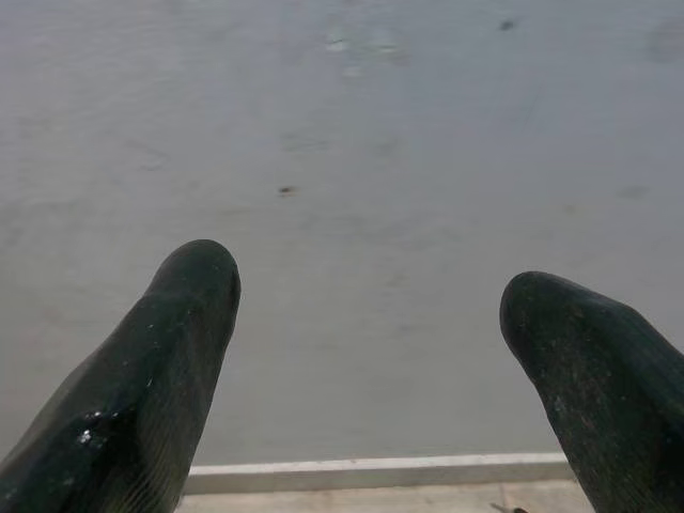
Do you think the spot at 410,187 or the spot at 195,395 is closer to the camera?
the spot at 195,395
what depth is the spot at 269,84 at
~0.401 m
whether the spot at 392,99 is farther from the viewer than the spot at 346,493
Reply YES or NO.
NO
depth from camera for the spot at 383,123
~0.433 m
Give an estimate of the distance between the spot at 269,84 and the spot at 383,123.
~0.115 m
What's the depth to the spot at 33,55?
~0.366 m
Tell me the distance between the spot at 33,55 and the spot at 346,493.
~0.828 m
